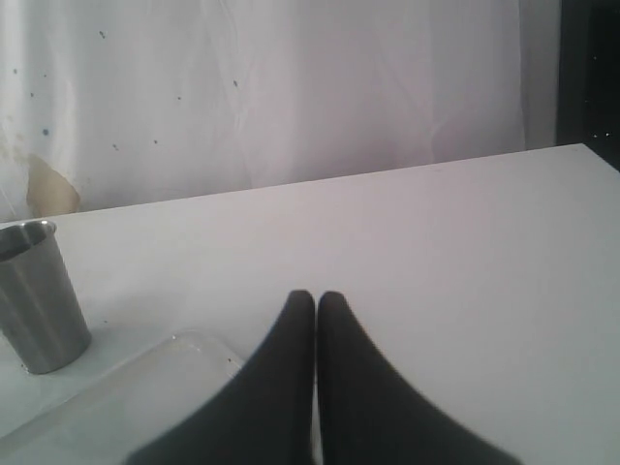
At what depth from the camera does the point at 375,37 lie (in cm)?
74.3

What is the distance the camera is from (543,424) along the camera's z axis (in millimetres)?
301

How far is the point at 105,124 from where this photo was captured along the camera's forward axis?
0.846 metres

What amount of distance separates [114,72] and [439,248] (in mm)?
615

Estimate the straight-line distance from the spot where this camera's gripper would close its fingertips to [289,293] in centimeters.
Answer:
37.8

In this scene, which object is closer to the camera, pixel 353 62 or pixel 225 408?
pixel 225 408

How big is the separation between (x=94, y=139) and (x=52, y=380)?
1.732ft

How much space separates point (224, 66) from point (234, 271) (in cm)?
39.8

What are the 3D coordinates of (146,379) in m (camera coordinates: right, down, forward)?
(-0.138, 0.142, 0.409)

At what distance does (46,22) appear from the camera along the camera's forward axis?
0.781 metres

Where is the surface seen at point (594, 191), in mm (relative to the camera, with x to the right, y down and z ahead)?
(334, -24, 564)

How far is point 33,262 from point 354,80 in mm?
545

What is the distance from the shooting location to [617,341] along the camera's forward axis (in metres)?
0.351

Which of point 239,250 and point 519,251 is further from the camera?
point 239,250

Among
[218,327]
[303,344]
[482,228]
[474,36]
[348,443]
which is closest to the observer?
[348,443]

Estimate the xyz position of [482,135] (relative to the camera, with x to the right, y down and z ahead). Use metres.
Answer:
(0.287, -0.127, 0.792)

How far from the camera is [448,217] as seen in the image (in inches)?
22.68

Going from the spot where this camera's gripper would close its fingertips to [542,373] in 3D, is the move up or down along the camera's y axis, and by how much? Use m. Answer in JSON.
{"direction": "down", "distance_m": 0.079}

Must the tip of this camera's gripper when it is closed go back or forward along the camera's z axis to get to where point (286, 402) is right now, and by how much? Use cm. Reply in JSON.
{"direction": "back", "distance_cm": 4.9}

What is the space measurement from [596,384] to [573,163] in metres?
0.405

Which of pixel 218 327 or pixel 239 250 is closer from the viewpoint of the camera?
pixel 218 327

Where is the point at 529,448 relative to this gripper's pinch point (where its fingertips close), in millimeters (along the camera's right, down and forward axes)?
(131, 108, 169)

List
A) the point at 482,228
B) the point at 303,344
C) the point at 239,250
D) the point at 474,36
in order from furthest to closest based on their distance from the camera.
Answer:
the point at 474,36
the point at 239,250
the point at 482,228
the point at 303,344

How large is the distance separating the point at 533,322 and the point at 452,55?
48.7 cm

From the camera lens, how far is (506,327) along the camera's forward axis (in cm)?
38.6

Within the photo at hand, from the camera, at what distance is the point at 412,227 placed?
57.3 cm

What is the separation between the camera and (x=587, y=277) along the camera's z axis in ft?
1.387
